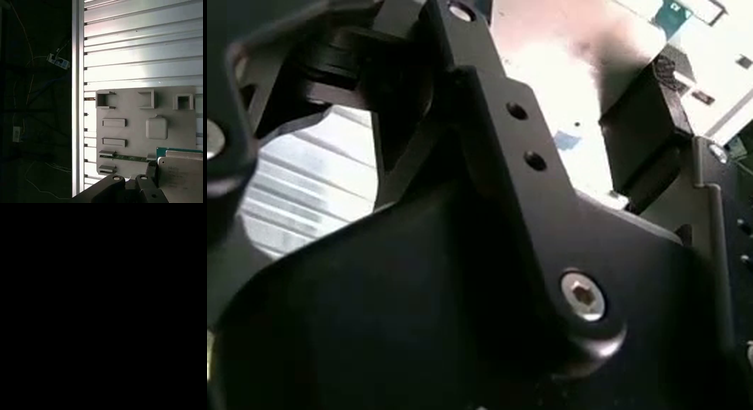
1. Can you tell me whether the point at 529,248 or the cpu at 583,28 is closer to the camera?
The point at 529,248.
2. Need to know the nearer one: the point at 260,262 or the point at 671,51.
The point at 260,262.
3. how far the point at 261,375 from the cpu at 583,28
Around 11.3 centimetres.
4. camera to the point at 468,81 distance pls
Around 9.2 centimetres.
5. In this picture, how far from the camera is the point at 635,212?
Around 12.9 centimetres.
